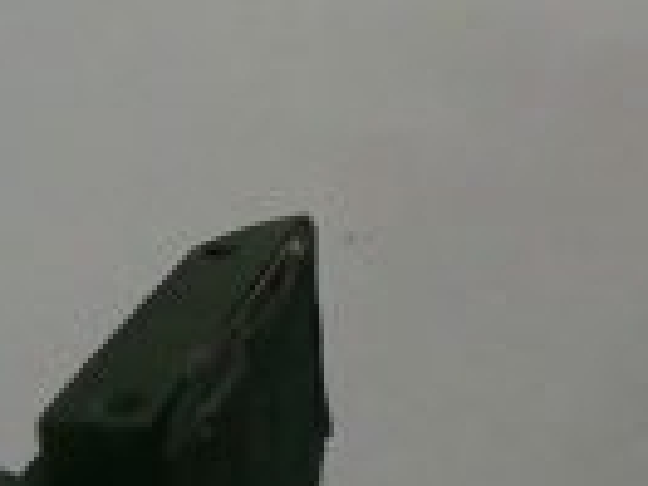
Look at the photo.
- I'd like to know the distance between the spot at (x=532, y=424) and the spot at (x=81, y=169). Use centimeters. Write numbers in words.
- eight centimetres
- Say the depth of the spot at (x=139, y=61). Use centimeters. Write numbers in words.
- nineteen centimetres
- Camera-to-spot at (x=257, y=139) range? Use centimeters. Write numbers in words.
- seventeen centimetres
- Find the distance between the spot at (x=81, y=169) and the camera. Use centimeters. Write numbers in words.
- eighteen centimetres
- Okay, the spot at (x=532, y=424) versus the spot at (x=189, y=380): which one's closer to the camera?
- the spot at (x=189, y=380)
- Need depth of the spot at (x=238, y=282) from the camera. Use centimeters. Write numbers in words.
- nine centimetres
